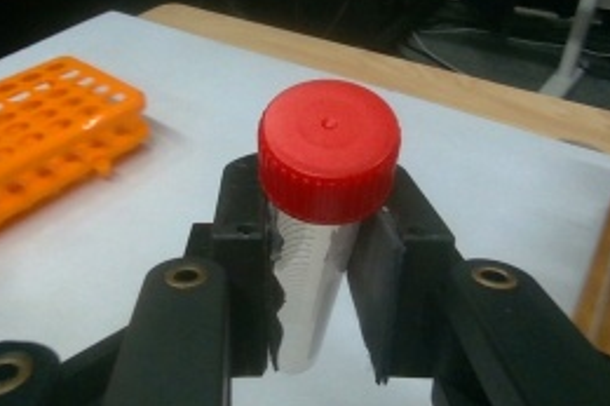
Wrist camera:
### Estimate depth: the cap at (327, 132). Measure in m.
0.077

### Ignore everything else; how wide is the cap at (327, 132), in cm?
2.1

